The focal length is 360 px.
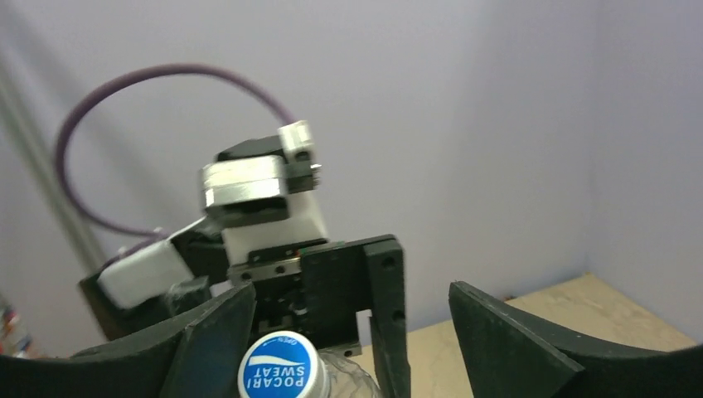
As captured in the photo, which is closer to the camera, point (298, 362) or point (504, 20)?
point (298, 362)

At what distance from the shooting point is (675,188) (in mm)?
638

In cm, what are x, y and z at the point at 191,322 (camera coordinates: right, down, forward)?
(-4.3, 3.1, 9.2)

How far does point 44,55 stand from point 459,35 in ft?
2.308

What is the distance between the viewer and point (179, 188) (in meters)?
0.673

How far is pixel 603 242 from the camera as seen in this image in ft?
2.731

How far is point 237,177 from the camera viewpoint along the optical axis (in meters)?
0.182

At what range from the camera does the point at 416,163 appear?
74.0 centimetres

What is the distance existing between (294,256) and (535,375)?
167mm

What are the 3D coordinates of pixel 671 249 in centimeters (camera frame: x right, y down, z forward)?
(59.3, 8.7, 67.3)

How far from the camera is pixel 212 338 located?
0.327 ft

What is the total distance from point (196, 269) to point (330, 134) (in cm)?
41.8

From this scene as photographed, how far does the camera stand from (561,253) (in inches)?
34.66

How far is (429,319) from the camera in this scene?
2.842 feet

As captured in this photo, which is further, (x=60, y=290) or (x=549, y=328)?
(x=60, y=290)

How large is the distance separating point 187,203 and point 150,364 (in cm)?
67.9

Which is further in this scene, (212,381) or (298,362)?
(298,362)
